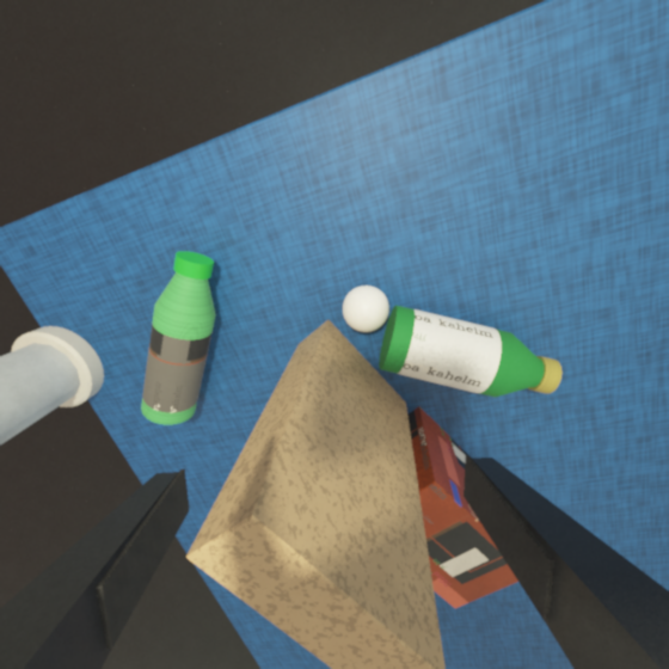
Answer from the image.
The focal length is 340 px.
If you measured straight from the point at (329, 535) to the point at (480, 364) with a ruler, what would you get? approximately 0.174 m
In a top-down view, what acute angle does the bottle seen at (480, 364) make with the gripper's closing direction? approximately 13 deg
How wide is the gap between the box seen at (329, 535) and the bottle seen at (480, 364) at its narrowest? approximately 0.014 m
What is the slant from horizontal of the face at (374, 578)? approximately 90 deg
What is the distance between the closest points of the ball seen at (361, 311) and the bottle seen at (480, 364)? approximately 0.004 m
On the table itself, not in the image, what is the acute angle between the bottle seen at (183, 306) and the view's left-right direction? approximately 71 deg
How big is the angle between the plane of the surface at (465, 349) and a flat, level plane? approximately 31 deg
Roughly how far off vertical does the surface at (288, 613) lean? approximately 90 deg
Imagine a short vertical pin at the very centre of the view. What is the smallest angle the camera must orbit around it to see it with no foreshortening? approximately 67 deg
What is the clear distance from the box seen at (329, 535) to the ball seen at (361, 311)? approximately 0.018 m
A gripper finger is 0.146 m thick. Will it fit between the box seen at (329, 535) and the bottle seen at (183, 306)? no
